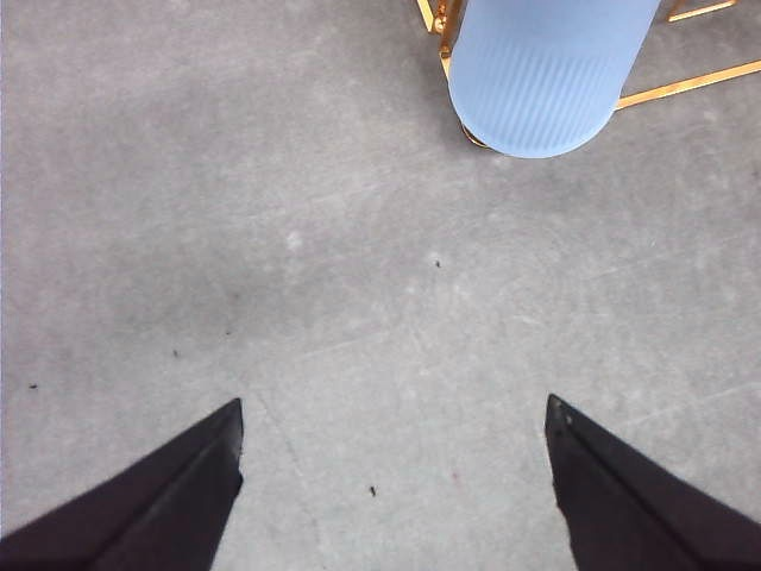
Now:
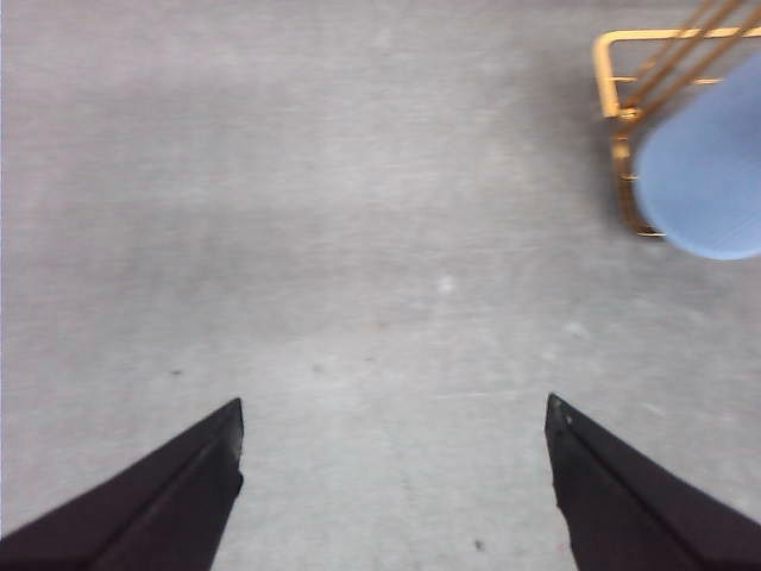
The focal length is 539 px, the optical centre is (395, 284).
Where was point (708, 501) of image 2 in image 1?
on the gripper
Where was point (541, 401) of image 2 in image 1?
[411, 336]
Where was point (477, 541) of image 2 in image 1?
[371, 487]
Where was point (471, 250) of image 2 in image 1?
[313, 200]
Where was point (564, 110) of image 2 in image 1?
[383, 34]
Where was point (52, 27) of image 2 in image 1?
out of view
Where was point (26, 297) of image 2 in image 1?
out of view
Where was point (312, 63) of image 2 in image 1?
[109, 42]
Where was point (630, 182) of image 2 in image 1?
hidden
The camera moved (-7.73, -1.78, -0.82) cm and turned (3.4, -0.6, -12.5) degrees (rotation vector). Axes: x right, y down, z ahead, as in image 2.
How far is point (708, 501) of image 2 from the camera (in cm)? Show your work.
Same point in image 1: it moves with the camera, so can't triangulate
Estimated depth ≈ 8.4 cm
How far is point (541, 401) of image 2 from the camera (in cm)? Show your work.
Same point in image 1: (411, 336)
Lens distortion: small
Without the rotation = (411, 336) rotated by (-3.4, 0.6, 12.5) degrees = (402, 371)
Disparity in x = 402 - 541 = -139 px
Pixels from centre = 402 - 395 = 7 px
Depth = (focal length * move right - pixels from centre * move ahead) / disparity = (539 * (-7.73) - 7 * (-0.82)) / (-139) = (-4166.47 - (-5.74)) / (-139) = -4160.73 / (-139) = 29.9 cm
